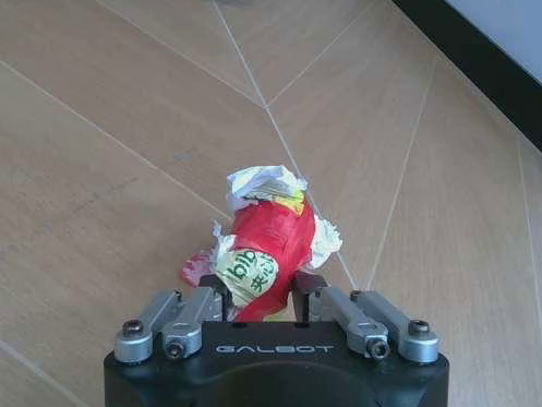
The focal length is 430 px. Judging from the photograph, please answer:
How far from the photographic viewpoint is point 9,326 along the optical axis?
0.18 meters

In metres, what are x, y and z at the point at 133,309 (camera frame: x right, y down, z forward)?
(-0.070, 0.054, 0.213)

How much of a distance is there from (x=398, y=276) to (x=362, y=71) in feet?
1.02

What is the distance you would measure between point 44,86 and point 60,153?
0.215ft

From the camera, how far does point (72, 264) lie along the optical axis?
0.21 m

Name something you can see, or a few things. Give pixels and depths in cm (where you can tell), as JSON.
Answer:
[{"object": "wooden floor", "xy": [60, 140], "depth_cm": 26.2}, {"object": "crumpled red-and-white wrapper", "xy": [266, 242]}]

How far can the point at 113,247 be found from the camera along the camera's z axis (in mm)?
231

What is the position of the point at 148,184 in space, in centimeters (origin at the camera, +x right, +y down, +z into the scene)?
(-7.9, -1.2, 27.0)

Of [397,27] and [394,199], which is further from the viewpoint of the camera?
[397,27]

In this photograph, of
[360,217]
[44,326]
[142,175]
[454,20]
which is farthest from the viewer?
[454,20]

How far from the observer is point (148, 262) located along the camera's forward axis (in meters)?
0.23

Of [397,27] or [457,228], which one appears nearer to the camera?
[457,228]

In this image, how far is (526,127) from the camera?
2.033 feet

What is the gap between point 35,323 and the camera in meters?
0.19

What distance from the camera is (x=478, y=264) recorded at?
0.37 m

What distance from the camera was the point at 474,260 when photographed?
1.204 ft

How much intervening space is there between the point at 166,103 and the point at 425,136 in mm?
298

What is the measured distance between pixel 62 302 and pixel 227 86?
0.815 ft
